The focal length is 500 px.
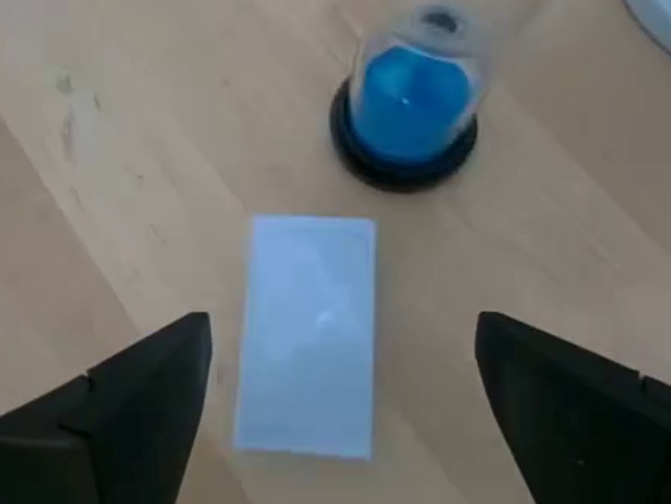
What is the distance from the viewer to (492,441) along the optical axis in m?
0.14

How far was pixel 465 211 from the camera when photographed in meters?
0.16

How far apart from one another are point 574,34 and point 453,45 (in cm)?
8.4

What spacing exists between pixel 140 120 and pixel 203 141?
2.3 cm

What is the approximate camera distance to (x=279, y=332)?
0.14 m

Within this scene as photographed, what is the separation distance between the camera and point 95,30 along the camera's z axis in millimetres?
168

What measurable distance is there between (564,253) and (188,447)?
122mm

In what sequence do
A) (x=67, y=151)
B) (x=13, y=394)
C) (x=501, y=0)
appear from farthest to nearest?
(x=501, y=0), (x=67, y=151), (x=13, y=394)

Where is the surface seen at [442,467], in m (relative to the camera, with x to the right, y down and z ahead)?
(0.028, 0.058, 0.138)

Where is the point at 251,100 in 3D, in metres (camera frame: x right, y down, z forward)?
(-0.028, -0.050, 0.164)

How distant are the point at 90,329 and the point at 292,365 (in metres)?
0.06

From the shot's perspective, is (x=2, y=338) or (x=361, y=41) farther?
(x=361, y=41)

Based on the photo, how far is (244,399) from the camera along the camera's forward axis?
0.13 meters

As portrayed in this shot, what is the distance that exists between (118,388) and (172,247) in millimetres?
86

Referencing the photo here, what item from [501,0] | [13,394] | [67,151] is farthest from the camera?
[501,0]

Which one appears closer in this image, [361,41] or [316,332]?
[316,332]

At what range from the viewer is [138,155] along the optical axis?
157 mm

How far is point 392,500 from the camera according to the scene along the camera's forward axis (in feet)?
0.44

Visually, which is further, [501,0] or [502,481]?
[501,0]

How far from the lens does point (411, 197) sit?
6.24 inches

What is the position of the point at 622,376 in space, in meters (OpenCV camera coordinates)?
(0.041, 0.018, 0.076)

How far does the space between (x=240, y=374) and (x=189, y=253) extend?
0.129 ft

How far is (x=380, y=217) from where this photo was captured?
0.16 m
